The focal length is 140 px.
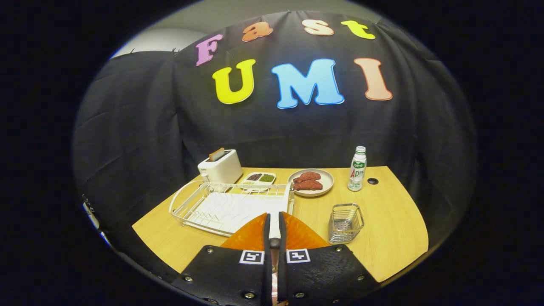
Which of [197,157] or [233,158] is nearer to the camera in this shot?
[233,158]

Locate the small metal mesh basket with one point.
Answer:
(346,222)

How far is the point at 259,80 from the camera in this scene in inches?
25.41

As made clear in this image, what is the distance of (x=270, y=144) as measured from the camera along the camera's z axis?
78.6 centimetres

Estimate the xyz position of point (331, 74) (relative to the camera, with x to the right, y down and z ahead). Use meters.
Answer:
(0.278, -0.483, 0.531)

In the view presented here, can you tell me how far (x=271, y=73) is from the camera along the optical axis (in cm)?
61.4

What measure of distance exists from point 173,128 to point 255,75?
736 millimetres

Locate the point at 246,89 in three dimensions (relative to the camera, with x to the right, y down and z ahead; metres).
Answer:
(-0.164, -0.442, 0.683)

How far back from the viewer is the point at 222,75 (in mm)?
670

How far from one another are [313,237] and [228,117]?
845mm

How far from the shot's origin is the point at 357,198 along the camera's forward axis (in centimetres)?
44.2

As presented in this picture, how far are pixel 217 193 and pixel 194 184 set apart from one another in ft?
0.986

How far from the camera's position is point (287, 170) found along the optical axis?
763 millimetres

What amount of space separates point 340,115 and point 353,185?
0.391 m

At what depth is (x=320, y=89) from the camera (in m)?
0.585

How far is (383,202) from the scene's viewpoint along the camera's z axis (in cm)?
36.9

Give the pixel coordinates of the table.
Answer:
(395, 221)

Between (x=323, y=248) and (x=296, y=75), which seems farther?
(x=296, y=75)

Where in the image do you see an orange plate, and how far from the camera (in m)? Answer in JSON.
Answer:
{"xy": [250, 236], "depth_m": 0.090}

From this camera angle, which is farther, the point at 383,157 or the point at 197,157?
the point at 197,157

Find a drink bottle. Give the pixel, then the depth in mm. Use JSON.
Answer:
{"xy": [357, 169], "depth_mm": 443}

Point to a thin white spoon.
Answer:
(274, 229)

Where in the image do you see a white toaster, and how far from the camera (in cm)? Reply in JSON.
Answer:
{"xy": [221, 166], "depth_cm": 59.1}
